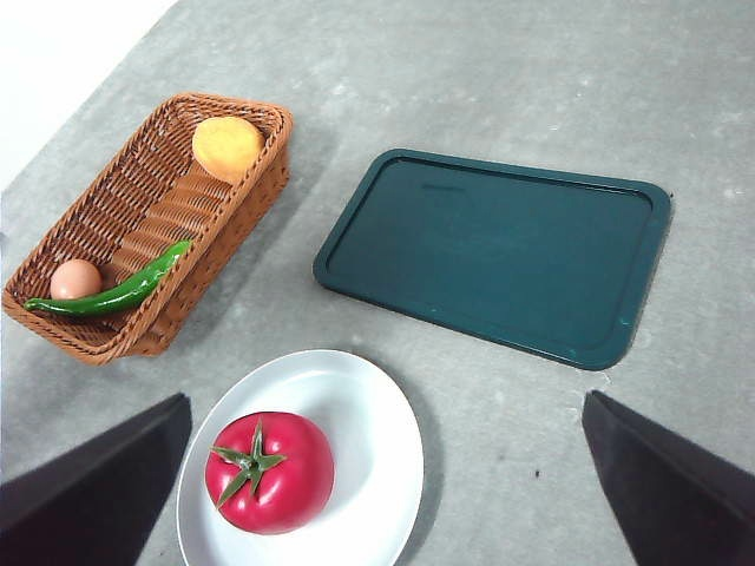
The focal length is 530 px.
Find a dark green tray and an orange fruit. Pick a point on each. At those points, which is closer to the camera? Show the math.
Dark green tray: at (496, 252), depth ≈ 43.1 cm
Orange fruit: at (227, 146), depth ≈ 51.1 cm
Depths: 43.1 < 51.1
Closer to the camera: dark green tray
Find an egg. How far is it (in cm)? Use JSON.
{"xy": [74, 280], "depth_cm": 50.8}
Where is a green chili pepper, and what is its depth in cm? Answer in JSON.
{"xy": [119, 289], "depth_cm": 49.5}
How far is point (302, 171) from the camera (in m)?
0.56
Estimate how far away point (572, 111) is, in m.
0.49
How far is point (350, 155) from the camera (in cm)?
55.2
